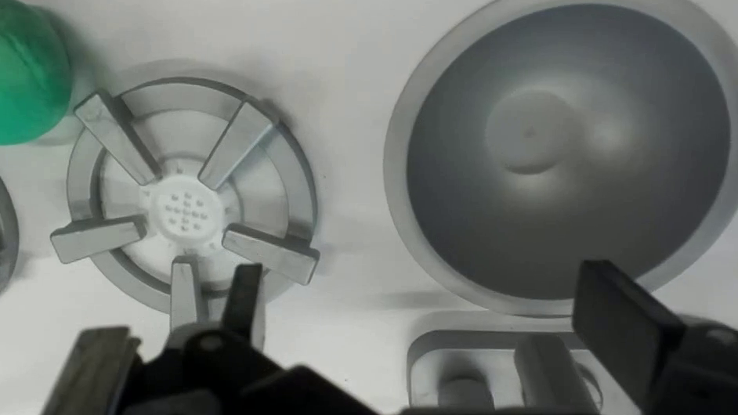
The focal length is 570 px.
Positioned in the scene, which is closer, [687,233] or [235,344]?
[235,344]

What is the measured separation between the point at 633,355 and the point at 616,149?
17.4cm

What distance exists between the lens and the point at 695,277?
30.2cm

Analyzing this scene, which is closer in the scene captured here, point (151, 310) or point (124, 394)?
point (124, 394)

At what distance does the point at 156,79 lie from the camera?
0.290m

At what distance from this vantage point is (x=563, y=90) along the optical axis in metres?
0.281

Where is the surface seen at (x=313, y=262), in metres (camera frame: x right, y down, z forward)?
(-0.029, 0.029, 0.296)

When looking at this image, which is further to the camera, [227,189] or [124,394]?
[227,189]

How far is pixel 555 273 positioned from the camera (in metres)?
0.305

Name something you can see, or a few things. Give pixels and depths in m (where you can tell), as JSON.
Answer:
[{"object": "grey sink", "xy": [396, 153], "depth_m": 0.285}, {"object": "tap nozzle", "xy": [551, 372]}, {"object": "grey burner", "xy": [281, 250], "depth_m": 0.295}]

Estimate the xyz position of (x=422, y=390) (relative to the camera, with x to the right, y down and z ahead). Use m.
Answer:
(0.029, 0.101, 0.318)

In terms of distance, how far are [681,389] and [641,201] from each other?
213 mm

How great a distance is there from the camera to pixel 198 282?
1.032 ft

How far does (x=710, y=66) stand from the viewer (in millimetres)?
260

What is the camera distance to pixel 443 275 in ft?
1.012

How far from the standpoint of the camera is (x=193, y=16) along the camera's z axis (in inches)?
10.94

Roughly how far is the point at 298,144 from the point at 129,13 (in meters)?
0.105

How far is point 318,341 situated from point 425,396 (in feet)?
0.225
